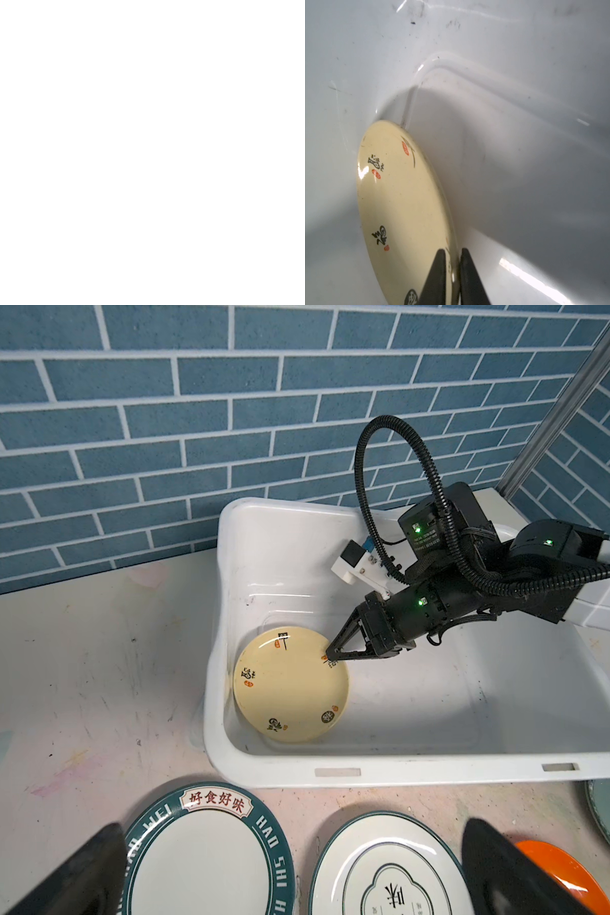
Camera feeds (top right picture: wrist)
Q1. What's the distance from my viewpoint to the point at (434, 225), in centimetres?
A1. approx. 10.5 cm

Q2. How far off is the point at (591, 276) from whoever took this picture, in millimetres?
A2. approx. 72 mm

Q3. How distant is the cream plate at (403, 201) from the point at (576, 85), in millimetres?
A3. approx. 127 mm

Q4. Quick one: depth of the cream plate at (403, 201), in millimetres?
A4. approx. 136 mm

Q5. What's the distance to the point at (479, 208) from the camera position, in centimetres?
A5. approx. 10.0 cm

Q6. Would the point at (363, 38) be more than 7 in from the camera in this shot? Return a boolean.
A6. false

